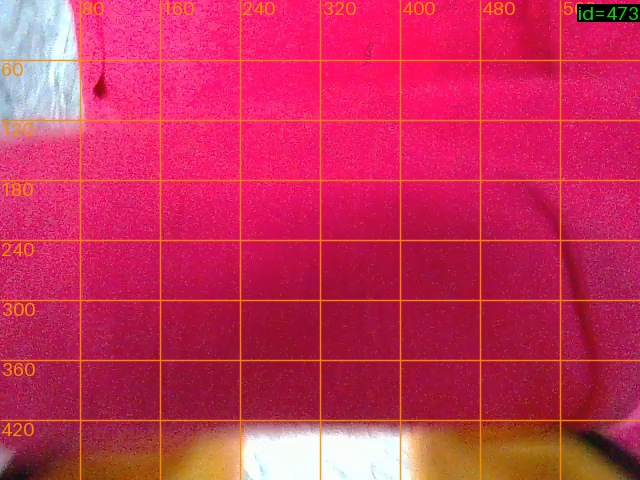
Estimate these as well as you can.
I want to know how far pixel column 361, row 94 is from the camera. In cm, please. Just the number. 18.7
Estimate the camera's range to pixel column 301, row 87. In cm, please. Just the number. 21.1
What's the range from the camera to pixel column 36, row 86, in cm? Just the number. 46.8
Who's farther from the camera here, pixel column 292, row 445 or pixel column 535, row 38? pixel column 292, row 445
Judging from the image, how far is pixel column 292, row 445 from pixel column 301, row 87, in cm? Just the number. 24.5
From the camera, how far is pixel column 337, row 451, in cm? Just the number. 25.4
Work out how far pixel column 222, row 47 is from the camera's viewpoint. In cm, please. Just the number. 24.8
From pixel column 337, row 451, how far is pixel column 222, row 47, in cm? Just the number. 27.2
